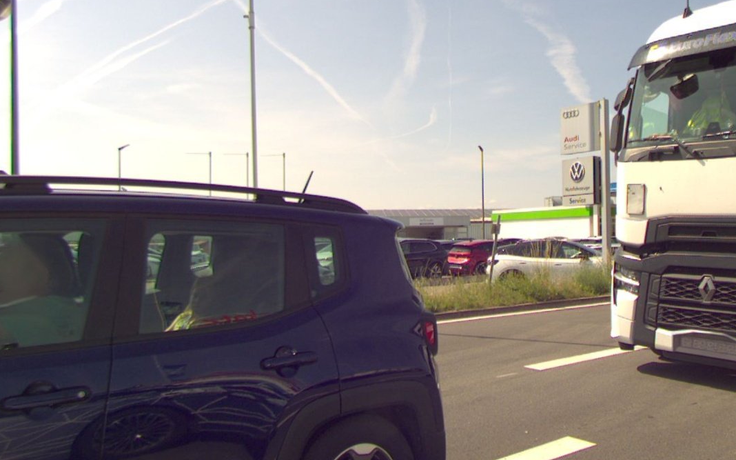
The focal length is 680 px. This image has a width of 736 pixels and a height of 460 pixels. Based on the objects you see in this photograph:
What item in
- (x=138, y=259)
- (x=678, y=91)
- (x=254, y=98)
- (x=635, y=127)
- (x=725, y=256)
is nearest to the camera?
(x=138, y=259)

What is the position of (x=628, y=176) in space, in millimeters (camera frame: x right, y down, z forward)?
(2756, -542, 7039)

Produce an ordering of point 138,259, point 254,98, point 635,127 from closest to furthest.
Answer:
1. point 138,259
2. point 635,127
3. point 254,98

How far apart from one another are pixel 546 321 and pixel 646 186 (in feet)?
14.2

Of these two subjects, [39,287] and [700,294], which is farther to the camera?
[700,294]

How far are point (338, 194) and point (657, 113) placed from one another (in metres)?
5.67

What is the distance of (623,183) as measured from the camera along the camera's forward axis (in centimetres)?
710

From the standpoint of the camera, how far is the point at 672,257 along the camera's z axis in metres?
6.60

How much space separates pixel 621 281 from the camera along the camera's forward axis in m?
7.17

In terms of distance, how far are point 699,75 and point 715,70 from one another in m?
1.03

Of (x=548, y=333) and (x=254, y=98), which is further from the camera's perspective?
(x=254, y=98)

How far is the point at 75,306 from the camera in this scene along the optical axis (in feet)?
8.56

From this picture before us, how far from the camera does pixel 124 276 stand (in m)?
2.51

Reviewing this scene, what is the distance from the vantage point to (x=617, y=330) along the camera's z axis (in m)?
7.17

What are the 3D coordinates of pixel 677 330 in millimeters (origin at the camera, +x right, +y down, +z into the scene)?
(3073, 952, 6588)

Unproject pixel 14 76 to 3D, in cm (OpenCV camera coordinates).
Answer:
(-408, -171, 825)

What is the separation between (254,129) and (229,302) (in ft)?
25.2

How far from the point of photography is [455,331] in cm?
978

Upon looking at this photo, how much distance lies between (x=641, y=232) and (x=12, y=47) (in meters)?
7.39

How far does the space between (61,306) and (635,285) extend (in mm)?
5988

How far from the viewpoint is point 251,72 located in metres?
11.1

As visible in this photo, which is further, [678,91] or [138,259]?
[678,91]

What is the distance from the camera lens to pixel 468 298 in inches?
477
